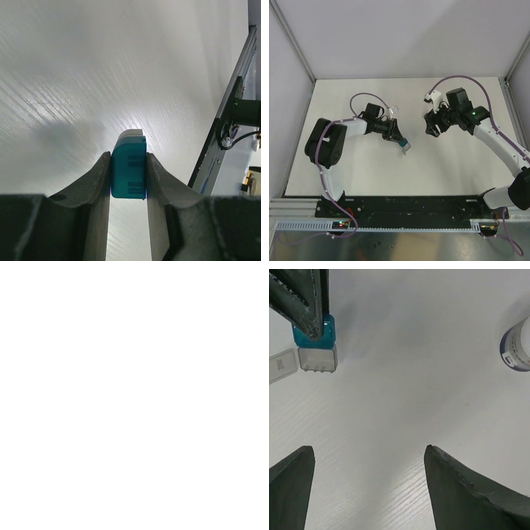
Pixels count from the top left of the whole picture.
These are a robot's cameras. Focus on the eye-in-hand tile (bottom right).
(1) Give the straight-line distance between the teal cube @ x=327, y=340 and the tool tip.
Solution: 16.6 centimeters.
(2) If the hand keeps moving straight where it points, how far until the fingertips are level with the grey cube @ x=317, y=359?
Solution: Roughly 15.1 centimeters.
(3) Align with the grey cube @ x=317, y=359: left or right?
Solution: Left, as far as I can tell.
